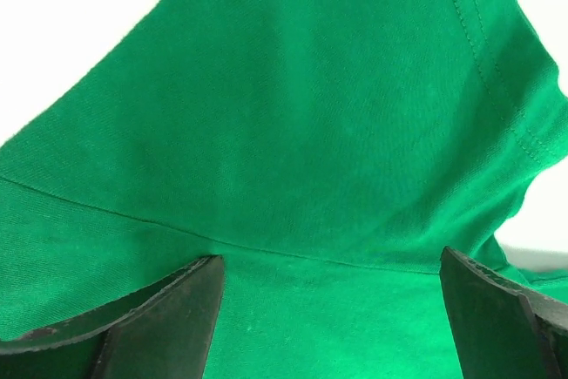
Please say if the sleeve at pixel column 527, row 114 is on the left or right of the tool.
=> right
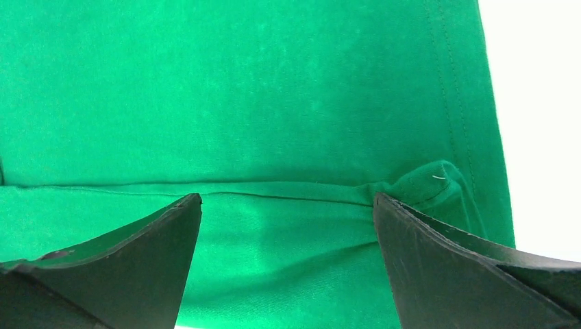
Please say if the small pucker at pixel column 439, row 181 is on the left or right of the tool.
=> right
